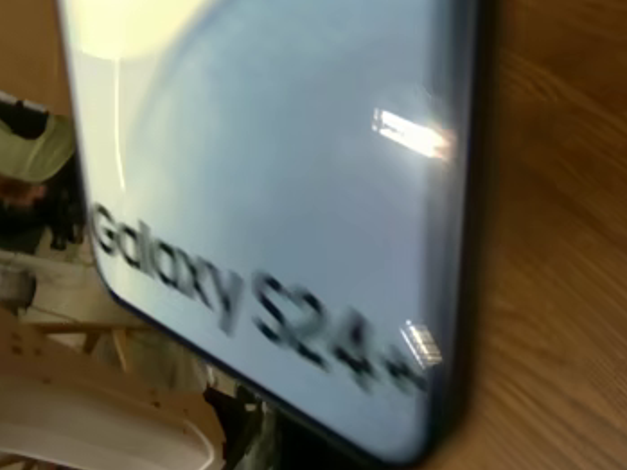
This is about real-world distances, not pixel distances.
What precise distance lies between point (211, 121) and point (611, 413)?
0.387 m

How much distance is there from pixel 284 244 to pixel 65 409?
0.303 m

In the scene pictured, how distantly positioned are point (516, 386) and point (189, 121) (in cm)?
40.7

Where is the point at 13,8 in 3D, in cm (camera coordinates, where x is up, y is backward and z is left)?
(27.8, -70.7, 36.7)

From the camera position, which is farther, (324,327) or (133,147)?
(133,147)

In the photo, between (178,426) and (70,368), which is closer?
(70,368)

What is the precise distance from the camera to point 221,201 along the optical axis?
7.9 cm

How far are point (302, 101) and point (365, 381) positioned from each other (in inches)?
1.30

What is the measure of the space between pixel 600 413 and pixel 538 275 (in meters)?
0.105

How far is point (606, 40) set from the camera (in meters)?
0.437

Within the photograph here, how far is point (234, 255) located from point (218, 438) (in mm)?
362

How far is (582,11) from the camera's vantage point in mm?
458

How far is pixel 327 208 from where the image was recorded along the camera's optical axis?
67 millimetres

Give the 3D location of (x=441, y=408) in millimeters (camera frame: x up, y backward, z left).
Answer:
(-19, -64, -14)

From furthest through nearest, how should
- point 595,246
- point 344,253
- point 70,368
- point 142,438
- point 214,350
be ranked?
point 595,246 → point 142,438 → point 70,368 → point 214,350 → point 344,253

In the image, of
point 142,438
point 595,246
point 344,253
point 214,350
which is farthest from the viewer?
point 595,246

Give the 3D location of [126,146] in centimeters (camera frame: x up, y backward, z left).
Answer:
(1.4, -9.2, 3.0)

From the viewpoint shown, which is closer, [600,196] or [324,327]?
[324,327]

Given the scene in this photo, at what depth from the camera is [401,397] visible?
0.066m

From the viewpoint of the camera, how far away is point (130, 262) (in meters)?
0.101

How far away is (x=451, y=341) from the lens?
0.203 ft

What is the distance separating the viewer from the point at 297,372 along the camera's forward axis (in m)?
0.076

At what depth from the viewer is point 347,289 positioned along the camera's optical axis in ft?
0.218
